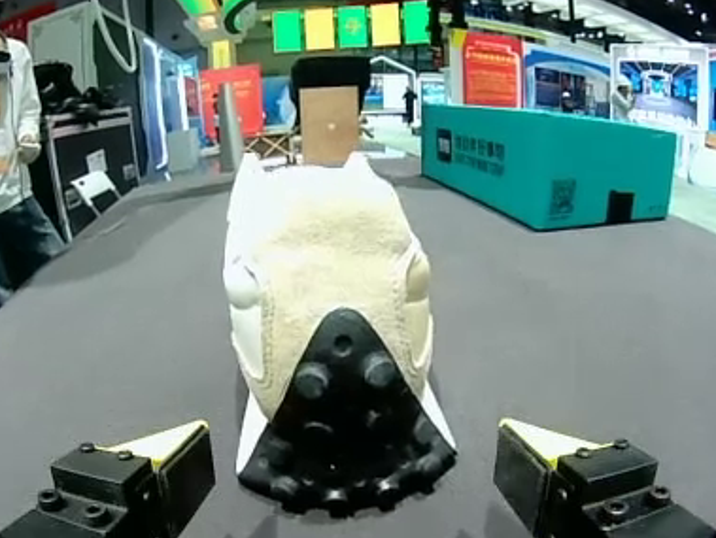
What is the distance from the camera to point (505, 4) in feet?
19.990

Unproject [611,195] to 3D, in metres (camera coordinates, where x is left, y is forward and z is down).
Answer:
(-0.332, 0.446, -0.100)

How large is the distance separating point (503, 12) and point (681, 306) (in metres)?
8.008

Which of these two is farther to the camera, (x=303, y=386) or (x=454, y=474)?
(x=454, y=474)

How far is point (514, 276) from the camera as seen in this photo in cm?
33.2

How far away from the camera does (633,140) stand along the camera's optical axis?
0.423 m

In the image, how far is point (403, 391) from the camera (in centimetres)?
12.2

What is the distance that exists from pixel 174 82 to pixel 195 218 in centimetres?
657.3

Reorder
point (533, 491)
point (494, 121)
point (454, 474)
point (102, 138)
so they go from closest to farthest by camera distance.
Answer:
point (533, 491) < point (454, 474) < point (494, 121) < point (102, 138)

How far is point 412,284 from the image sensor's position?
12.9 cm

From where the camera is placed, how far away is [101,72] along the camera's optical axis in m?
3.918

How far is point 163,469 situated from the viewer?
0.081 m

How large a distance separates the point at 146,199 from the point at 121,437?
2.192 ft

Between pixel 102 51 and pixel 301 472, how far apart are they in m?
5.762

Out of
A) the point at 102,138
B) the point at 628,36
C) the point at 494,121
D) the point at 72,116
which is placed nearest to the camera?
the point at 494,121

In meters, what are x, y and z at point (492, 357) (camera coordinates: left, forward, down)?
(-0.081, 0.229, 0.053)

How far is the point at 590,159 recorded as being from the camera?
1.370 ft

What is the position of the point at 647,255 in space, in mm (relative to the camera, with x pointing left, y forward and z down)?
(-323, 364, -18)

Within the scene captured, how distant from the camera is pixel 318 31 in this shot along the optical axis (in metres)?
5.999

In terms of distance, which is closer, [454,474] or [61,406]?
[454,474]

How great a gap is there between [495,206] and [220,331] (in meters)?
0.404

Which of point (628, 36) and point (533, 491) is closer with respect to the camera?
point (533, 491)

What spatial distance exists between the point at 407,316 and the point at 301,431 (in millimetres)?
51
